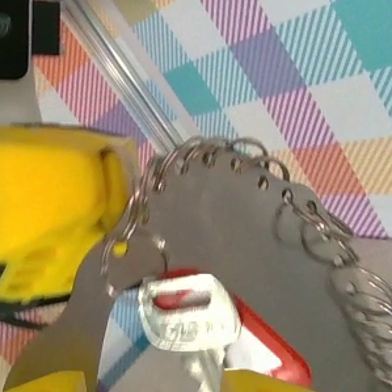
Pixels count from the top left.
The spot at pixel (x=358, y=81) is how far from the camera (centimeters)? 61.0 cm
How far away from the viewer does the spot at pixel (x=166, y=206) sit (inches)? 5.3 in
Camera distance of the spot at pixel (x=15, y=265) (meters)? 0.128 m
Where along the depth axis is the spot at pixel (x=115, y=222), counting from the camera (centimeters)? 12.6 cm
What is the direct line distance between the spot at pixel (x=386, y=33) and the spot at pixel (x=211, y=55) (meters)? 0.262 m
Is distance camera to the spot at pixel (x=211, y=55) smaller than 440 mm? no
